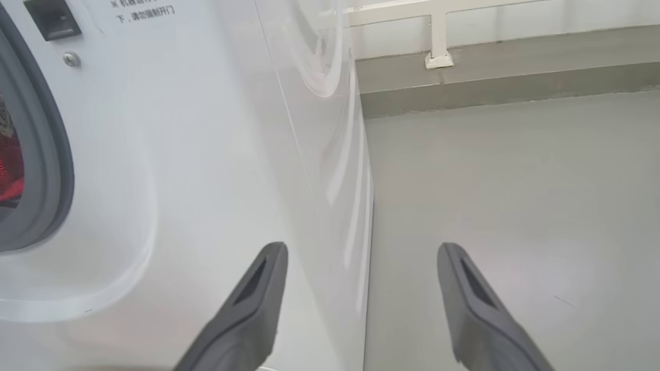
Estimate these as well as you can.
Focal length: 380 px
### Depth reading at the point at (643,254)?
Approximately 54.5 centimetres.

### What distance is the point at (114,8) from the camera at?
Approximately 18.3 centimetres.

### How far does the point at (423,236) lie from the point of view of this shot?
Approximately 67.1 centimetres.

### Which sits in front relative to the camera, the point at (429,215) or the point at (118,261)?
The point at (118,261).

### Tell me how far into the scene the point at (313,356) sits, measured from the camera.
Approximately 37.2 centimetres.

